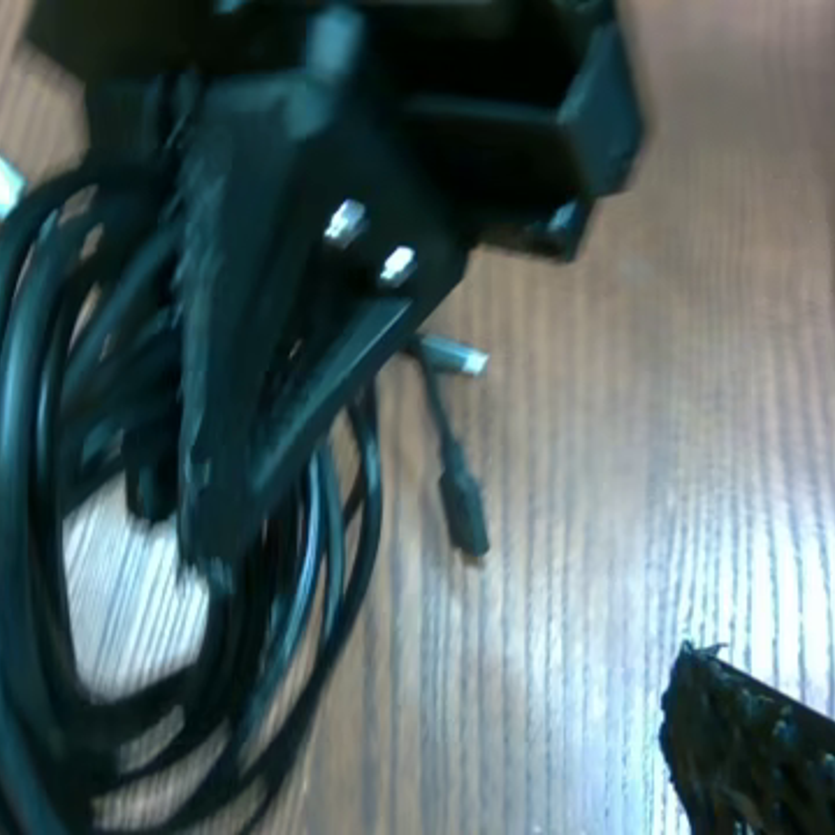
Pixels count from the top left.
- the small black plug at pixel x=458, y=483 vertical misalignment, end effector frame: down by 8.5 centimeters
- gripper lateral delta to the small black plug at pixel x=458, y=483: right by 6.0 centimeters
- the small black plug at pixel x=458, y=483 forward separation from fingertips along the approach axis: 19.1 centimeters
